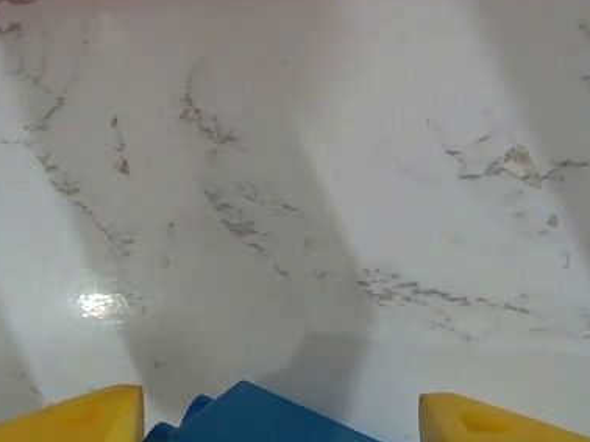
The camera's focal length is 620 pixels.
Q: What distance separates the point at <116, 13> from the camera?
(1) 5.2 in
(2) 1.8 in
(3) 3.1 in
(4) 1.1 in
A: 1
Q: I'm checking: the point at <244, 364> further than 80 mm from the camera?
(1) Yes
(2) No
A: 1
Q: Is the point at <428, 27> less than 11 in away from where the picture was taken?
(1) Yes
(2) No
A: 1
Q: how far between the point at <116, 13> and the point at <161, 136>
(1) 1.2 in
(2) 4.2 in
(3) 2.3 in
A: 1
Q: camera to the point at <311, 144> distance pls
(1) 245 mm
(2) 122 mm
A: 2
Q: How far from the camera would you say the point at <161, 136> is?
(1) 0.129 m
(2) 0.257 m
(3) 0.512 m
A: 1
